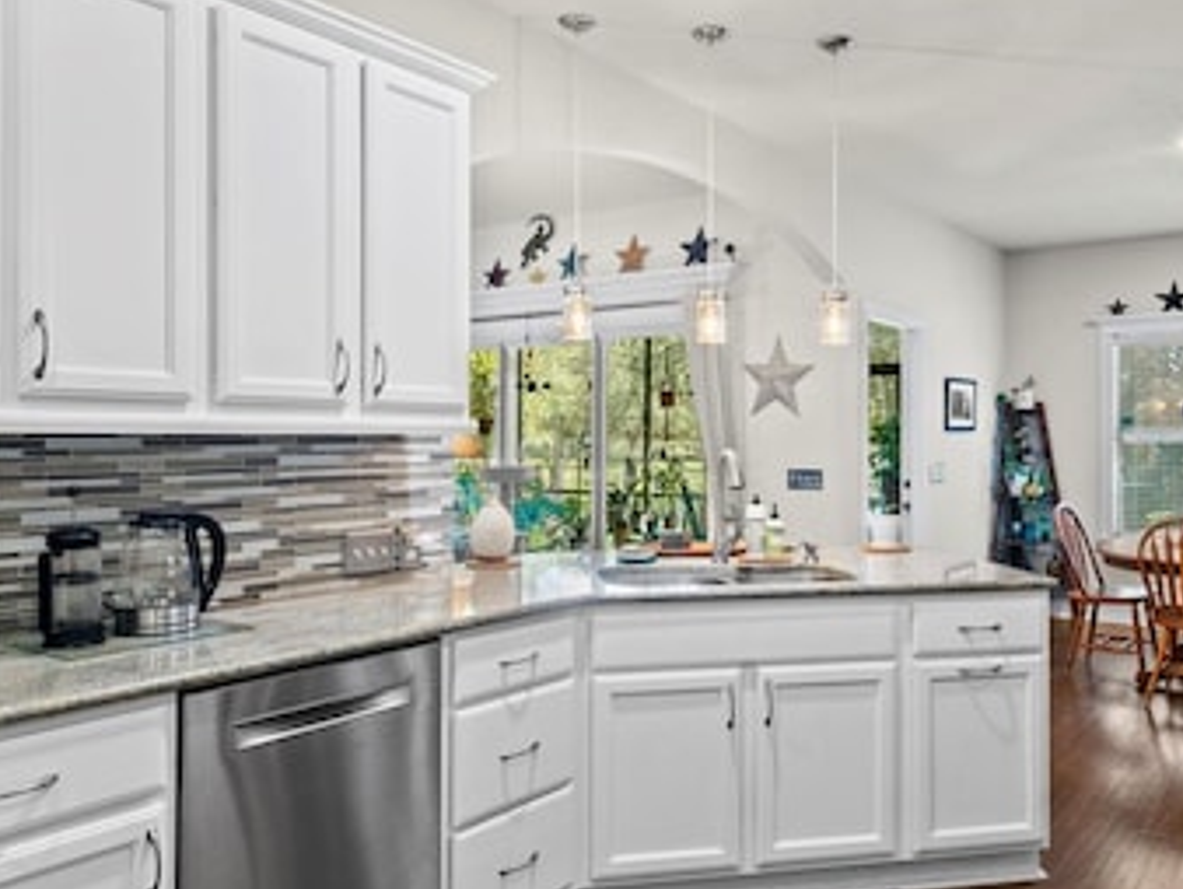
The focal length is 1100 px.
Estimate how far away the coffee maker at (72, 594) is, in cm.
214.3
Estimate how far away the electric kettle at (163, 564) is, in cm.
227.7
